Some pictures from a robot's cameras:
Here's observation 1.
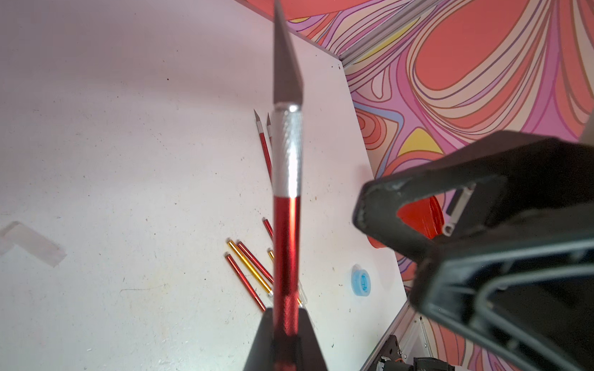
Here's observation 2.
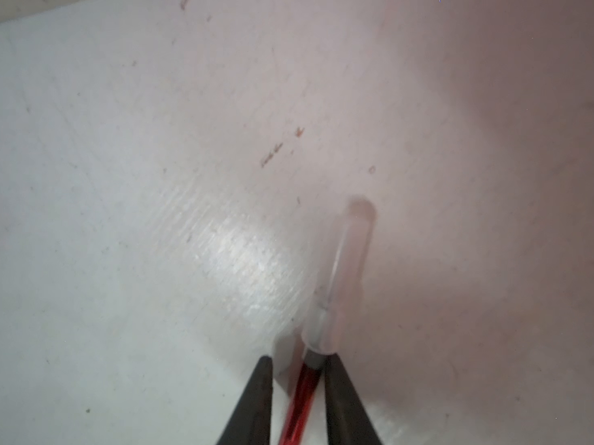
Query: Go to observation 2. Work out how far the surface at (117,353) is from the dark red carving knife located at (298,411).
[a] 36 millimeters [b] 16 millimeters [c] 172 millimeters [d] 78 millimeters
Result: d
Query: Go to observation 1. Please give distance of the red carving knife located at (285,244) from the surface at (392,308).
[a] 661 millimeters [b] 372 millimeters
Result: a
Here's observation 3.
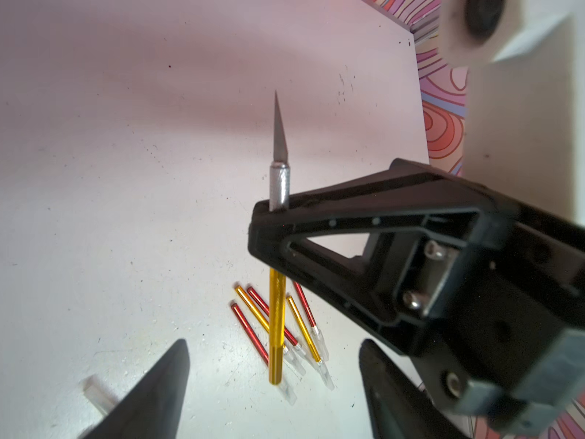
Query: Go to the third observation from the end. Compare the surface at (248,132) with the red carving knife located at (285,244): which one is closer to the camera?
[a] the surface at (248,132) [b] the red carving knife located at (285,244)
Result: b
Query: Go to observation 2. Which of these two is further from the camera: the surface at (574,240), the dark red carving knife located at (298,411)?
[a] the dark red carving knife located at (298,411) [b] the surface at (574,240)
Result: a
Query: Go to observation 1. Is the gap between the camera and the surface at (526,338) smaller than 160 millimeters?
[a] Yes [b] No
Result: a
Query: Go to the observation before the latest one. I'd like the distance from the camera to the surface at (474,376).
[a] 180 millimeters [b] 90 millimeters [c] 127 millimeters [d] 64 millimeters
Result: b
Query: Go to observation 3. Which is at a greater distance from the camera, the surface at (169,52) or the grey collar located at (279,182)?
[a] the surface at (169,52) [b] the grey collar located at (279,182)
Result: a
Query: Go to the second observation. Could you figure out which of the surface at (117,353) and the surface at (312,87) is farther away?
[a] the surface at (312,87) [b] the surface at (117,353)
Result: b
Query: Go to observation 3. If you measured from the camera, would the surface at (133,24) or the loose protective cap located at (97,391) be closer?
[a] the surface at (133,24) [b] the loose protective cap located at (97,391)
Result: b
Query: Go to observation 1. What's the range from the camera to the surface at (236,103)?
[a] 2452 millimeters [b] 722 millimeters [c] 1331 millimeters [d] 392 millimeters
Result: d
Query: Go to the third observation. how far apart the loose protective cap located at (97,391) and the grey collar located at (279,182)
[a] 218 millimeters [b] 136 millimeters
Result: a
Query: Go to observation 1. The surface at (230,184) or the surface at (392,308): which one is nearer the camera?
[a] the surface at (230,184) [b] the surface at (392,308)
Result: a
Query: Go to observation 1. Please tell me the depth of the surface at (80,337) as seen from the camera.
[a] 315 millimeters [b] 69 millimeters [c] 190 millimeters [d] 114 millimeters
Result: c
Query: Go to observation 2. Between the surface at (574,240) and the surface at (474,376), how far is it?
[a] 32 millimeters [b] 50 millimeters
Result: b
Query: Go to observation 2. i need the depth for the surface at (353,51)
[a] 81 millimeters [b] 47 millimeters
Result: a
